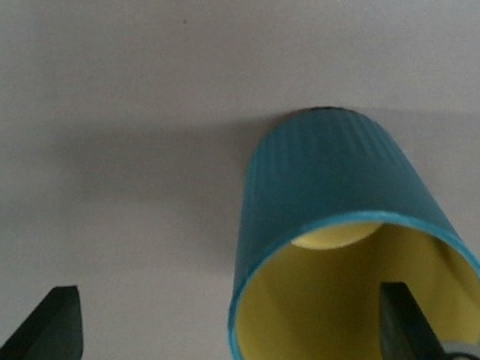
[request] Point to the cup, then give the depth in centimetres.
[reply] (x=348, y=251), 25 centimetres
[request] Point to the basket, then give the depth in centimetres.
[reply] I don't see the basket anywhere in the frame.
